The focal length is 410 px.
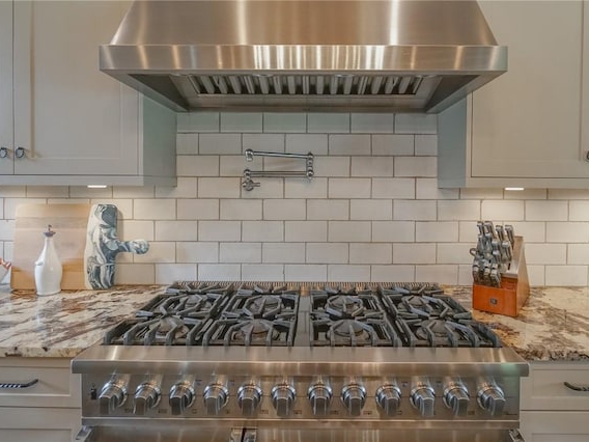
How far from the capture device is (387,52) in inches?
46.4

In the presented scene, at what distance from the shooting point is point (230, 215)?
1.83 metres

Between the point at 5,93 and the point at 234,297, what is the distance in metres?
1.14

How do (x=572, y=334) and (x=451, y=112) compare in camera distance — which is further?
(x=451, y=112)

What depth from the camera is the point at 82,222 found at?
1.80 meters

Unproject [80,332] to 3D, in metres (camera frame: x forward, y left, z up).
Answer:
(1.25, 0.65, -0.34)

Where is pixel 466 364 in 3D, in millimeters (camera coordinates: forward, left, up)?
(1045, -446, -373)

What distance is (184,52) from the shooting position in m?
1.20

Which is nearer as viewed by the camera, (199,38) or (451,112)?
(199,38)

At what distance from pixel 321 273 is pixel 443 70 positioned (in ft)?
3.23

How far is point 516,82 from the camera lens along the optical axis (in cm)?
146

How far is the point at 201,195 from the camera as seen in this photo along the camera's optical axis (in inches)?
72.1

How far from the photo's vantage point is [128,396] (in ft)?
3.55

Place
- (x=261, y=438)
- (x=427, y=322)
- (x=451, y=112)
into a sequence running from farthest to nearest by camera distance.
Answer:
(x=451, y=112) > (x=427, y=322) > (x=261, y=438)

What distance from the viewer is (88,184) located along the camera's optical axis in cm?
153

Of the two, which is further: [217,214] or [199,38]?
[217,214]

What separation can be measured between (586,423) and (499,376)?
0.34 meters

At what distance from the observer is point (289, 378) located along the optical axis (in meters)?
1.07

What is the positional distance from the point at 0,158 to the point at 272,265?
113 cm

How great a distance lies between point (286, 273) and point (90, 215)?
35.2 inches

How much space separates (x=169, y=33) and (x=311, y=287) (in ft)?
3.59

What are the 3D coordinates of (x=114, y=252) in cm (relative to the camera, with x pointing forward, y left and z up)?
(176, 78, -14)

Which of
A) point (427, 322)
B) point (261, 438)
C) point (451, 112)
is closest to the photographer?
point (261, 438)
